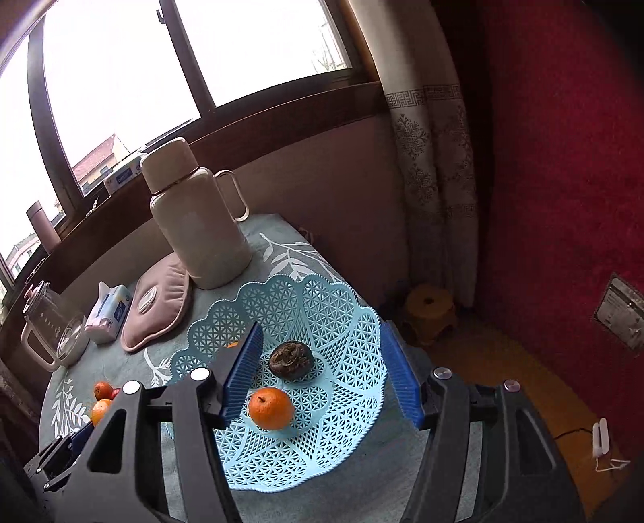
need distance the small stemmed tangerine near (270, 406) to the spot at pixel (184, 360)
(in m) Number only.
0.126
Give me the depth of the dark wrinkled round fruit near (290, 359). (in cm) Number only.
21.6
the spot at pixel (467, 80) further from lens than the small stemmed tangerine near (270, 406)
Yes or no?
yes
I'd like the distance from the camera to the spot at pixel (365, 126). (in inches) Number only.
26.6
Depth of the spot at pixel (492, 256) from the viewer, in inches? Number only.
30.4
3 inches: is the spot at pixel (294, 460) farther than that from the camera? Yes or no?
yes
